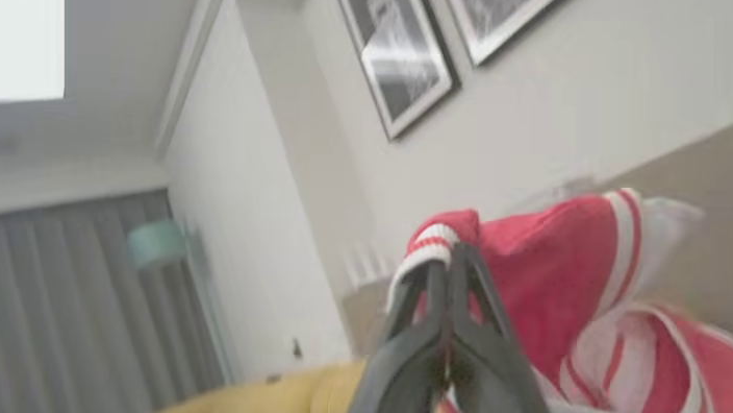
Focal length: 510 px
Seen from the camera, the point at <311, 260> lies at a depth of 2.0 m.
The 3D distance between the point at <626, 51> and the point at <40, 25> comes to 2.3 m.
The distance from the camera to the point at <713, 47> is 0.9 m.
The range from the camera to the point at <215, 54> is 2.4 m.
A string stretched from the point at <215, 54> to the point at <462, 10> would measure 1.4 m.
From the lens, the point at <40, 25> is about 2.3 m away.
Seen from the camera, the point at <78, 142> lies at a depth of 3.3 m.
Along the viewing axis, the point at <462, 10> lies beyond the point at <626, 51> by 0.4 m.
